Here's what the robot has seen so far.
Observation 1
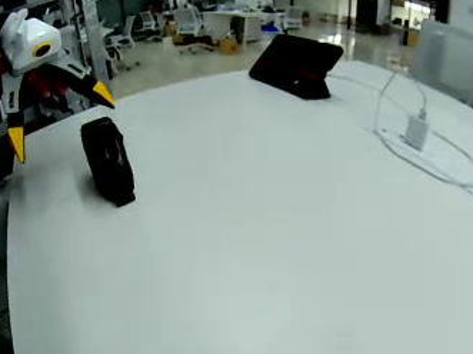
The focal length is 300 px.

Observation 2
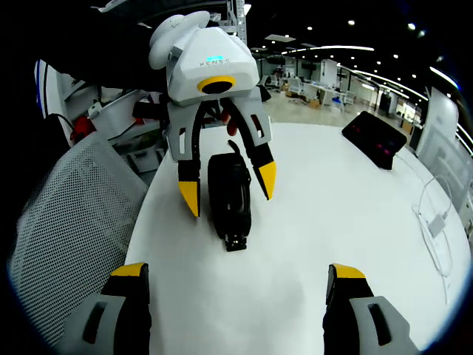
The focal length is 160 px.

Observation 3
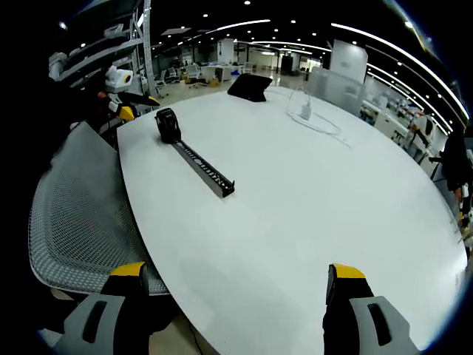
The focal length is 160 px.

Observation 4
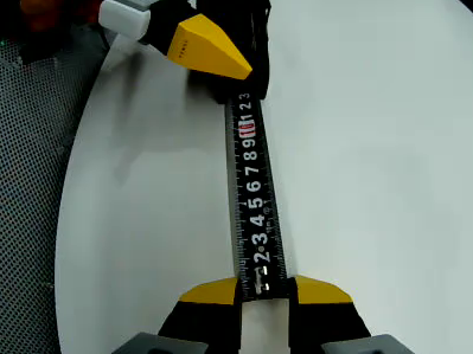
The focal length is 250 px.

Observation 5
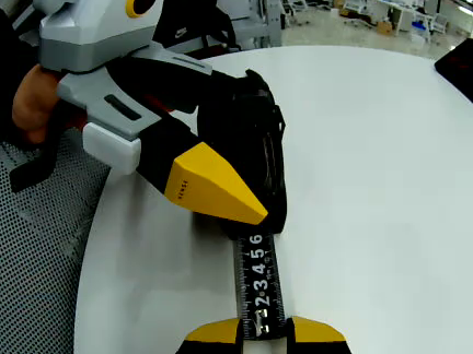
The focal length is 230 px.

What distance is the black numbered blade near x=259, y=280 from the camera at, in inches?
4.5 inches
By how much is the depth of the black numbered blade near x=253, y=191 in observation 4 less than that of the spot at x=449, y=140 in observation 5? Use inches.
2.0 inches
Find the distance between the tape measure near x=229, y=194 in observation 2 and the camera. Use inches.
6.5 inches
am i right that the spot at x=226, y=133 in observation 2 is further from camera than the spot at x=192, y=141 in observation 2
yes
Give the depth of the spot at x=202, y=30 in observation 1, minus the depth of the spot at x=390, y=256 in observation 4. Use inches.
160.9 inches
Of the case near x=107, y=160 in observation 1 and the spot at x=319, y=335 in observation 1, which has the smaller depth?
the spot at x=319, y=335 in observation 1
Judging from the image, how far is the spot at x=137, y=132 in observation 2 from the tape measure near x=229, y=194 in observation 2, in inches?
43.9 inches
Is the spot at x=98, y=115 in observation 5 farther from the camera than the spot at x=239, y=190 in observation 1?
no
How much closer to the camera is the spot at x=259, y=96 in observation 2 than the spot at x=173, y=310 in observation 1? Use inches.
2.9 inches
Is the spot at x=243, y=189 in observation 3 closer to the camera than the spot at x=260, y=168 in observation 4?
no
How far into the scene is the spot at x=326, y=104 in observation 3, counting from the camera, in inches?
26.1 inches
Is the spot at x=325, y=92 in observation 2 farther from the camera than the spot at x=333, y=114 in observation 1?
yes
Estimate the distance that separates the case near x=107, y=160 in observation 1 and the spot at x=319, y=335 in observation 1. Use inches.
11.3 inches
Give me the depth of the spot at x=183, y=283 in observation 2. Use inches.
5.7 inches
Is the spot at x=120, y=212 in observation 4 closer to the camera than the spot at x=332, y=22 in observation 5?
yes
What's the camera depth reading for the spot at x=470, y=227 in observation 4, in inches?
4.3 inches
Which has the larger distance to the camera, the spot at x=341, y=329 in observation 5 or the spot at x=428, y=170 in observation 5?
the spot at x=428, y=170 in observation 5
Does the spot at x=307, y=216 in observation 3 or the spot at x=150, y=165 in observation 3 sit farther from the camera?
the spot at x=150, y=165 in observation 3
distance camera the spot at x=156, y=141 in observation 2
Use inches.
50.4 inches
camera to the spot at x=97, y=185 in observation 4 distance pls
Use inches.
6.6 inches
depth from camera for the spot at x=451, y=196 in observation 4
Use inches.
4.8 inches
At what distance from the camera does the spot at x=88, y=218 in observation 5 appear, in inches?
8.6 inches
